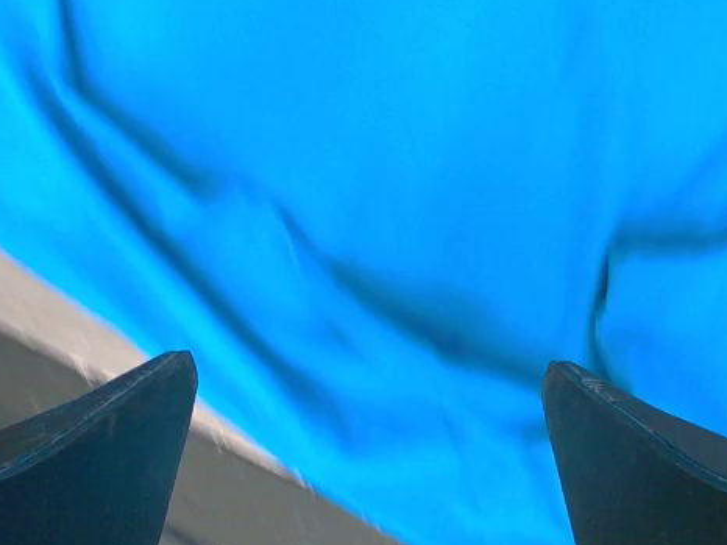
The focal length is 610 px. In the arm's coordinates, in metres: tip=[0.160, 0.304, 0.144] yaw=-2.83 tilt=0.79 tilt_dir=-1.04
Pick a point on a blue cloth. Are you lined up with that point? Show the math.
Blue cloth: at (351, 167)
Going straight down, the gripper lands at: (430, 317)
Gap right in the image: about -0.034 m
Gap up in the image: about 0.064 m
Image right, in the arm's axes = (cos(yaw), sin(yaw)) = (cos(-2.83), sin(-2.83)) = (-0.952, -0.307)
Image up, in the arm's axes = (-sin(yaw), cos(yaw)) = (0.307, -0.952)
Move = gap right * image right + gap up * image up = -0.034 * (-0.952, -0.307) + 0.064 * (0.307, -0.952) = (0.052, -0.050) m
New position = tip + move = (0.160, 0.304) + (0.052, -0.050) = (0.212, 0.254) m
Length of the move = sqrt(0.052^2 + (-0.050)^2) = 0.072 m
Lined up (within 0.02 m)? 0.072 >= 0.02, so no
